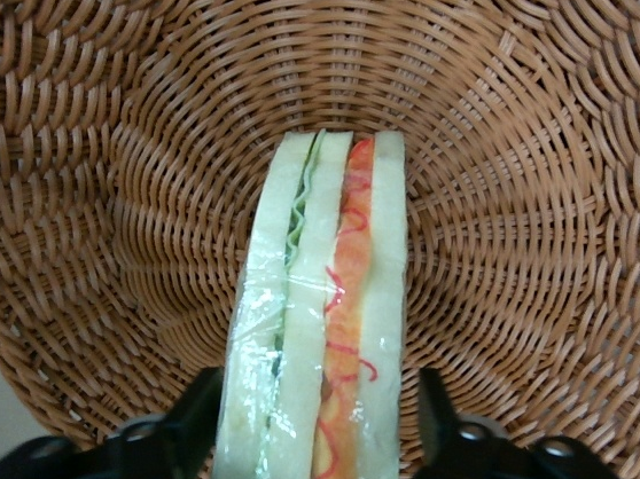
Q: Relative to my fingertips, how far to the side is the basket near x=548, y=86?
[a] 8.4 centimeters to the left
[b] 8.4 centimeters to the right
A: b
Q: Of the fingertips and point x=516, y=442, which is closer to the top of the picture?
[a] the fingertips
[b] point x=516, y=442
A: a
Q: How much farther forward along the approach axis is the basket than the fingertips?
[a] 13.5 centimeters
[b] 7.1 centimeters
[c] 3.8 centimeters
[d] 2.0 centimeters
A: d
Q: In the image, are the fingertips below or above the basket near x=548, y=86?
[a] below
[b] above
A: a
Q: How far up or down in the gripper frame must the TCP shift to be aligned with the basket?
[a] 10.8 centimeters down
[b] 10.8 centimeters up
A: b
